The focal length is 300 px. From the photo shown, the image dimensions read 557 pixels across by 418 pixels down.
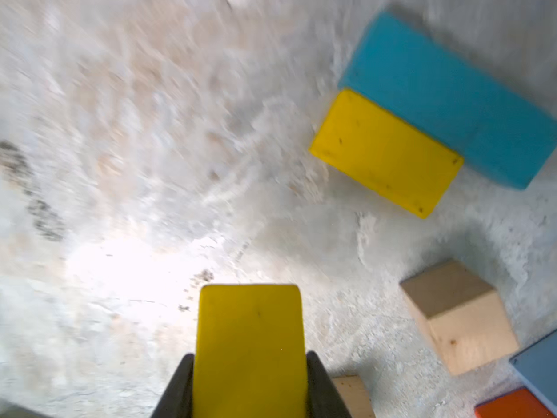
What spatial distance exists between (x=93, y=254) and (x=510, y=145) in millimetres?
199

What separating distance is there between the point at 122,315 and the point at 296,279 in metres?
0.096

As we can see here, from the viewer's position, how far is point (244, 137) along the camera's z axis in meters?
0.140

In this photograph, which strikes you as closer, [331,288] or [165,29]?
[165,29]

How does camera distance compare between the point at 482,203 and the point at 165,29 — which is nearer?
the point at 165,29

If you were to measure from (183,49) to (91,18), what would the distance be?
0.043 m

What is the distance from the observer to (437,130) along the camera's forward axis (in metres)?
0.134

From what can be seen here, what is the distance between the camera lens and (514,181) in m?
0.142

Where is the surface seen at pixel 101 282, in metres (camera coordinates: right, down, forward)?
(-0.095, 0.037, 0.150)

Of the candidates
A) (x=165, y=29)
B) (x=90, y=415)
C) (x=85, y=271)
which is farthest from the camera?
(x=90, y=415)

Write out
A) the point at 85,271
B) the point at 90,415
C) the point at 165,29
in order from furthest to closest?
1. the point at 90,415
2. the point at 85,271
3. the point at 165,29

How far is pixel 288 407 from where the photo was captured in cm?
7.8

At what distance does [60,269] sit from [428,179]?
0.184 metres

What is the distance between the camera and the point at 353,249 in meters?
0.158

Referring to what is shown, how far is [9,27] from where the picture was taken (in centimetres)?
11.8

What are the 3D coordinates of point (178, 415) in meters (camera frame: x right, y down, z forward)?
(-0.023, 0.044, 0.068)

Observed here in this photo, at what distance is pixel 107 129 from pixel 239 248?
0.084m

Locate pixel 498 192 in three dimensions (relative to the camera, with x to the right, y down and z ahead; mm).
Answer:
(103, -8, 157)

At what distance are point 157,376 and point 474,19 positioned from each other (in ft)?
0.744

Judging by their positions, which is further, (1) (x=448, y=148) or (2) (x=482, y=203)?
(2) (x=482, y=203)

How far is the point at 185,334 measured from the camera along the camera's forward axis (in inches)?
6.33

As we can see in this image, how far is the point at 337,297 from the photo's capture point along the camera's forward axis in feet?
0.534

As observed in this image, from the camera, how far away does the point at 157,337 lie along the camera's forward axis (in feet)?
0.524
